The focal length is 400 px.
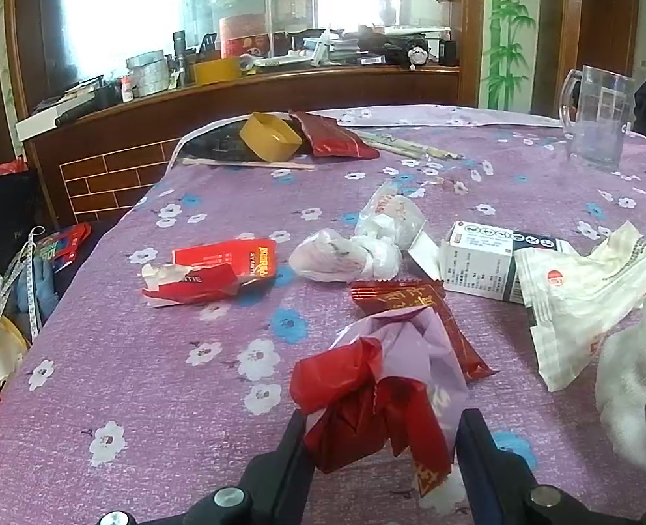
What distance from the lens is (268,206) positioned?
383mm

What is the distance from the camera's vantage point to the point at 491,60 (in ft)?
3.002

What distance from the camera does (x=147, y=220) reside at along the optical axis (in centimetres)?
37.7

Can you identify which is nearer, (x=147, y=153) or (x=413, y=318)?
(x=413, y=318)

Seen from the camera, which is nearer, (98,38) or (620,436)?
(620,436)

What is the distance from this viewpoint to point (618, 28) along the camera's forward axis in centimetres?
309.3

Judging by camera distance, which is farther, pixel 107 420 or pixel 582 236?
pixel 582 236

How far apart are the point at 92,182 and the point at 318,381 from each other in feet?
3.703

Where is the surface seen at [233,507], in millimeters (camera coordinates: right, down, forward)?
(-20, 49, 70)

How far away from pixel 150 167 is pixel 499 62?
0.941 metres

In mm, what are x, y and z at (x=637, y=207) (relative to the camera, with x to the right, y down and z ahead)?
(355, -78, 355)

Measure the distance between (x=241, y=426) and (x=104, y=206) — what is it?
1.053 m

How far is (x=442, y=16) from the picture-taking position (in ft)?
2.830

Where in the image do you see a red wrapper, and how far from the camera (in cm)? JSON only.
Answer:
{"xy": [372, 409], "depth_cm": 9.4}

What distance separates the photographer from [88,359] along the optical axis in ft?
0.716

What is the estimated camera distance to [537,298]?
0.173m

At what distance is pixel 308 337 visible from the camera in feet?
0.720

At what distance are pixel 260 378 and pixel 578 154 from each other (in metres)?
0.549
